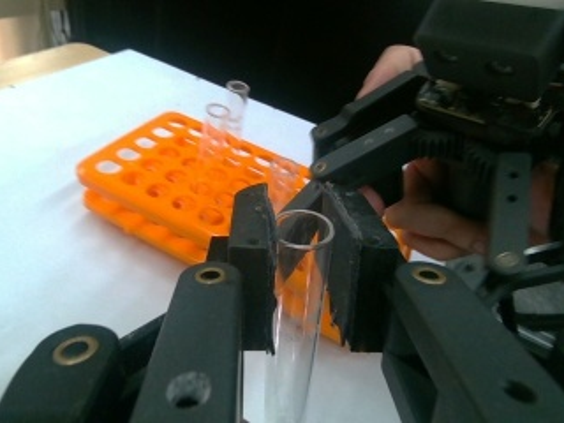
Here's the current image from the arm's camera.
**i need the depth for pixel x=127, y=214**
0.277 meters.

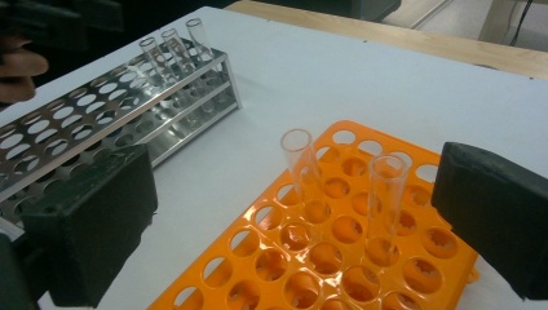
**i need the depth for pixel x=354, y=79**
0.352 meters.

